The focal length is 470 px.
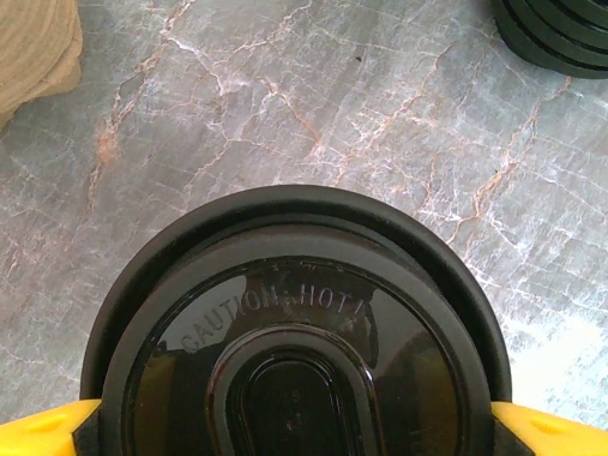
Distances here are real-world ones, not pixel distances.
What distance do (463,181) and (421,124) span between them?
33 mm

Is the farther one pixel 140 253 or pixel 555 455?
pixel 140 253

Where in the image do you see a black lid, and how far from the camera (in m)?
(295, 382), 0.084 m

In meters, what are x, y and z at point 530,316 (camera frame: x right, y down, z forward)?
(0.103, 0.040, 0.215)

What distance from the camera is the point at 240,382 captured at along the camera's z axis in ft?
0.272

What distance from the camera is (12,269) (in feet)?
0.716

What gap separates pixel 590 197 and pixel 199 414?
21.1 cm

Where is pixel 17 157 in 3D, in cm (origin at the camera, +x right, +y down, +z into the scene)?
(-14.0, -3.4, 22.5)

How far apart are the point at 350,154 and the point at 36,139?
15.2cm

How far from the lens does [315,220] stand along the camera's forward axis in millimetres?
94

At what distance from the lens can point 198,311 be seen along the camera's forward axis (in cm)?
8.4

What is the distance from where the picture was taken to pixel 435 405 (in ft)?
0.274

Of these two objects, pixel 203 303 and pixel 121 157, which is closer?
pixel 203 303

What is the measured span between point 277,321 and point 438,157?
16.4cm

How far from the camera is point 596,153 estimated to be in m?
0.225

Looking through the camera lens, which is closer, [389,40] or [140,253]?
[140,253]

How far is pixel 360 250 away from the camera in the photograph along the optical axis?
0.274 feet

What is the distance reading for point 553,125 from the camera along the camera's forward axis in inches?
8.91
